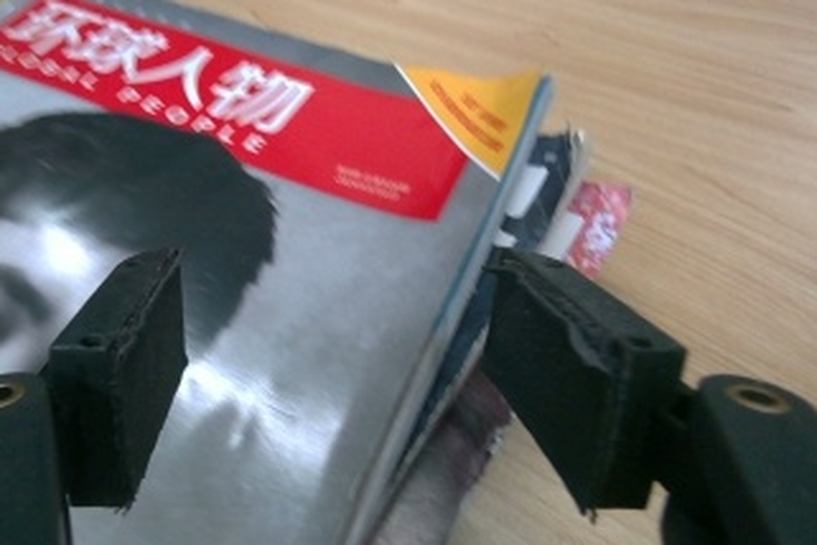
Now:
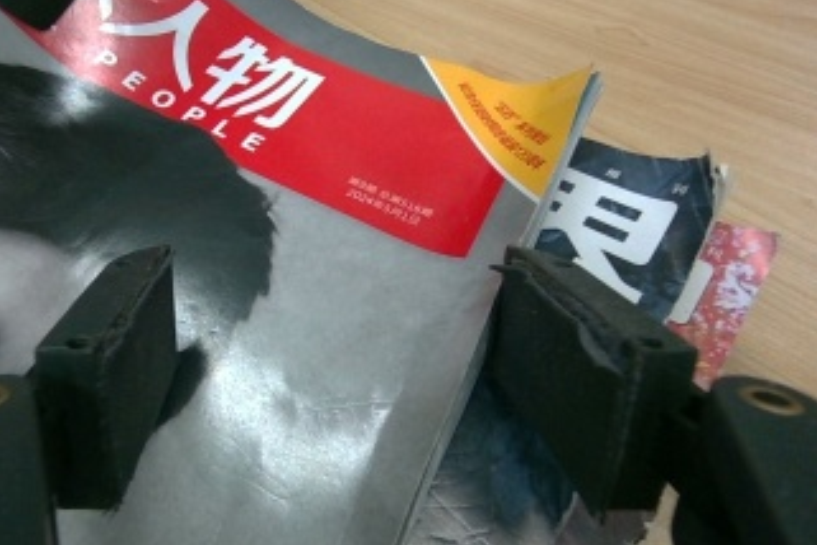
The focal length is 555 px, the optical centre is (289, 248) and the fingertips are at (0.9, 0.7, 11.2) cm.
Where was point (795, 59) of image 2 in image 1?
[686, 50]
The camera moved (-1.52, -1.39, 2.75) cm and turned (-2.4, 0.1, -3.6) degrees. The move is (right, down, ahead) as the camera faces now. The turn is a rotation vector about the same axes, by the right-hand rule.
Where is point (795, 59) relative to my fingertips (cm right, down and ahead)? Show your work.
Match in image 1: (686, 50)
Lens distortion: small
With the camera's turn undone = (686, 50) rotated by (2.4, -0.1, 3.6) degrees = (703, 50)
Parallax in x = 703 - 795 = -92 px
Pixels from centre = 703 - 289 = 414 px
Depth = (focal length * move right - pixels from centre * move ahead) / parallax = (555 * (-1.52) - 414 * 2.75) / (-92) = (-843.6 - 1138.5) / (-92) = -1982.1 / (-92) = 21.5 cm
Right of the camera: about 19.8 cm
Down from the camera: about -7.4 cm
Offset = (right, down, depth) - fingertips = (19.8, -7.4, 21.5) - (0.9, 0.7, 11.2) = (18.9, -8.1, 10.3) cm
Between the fingers? no
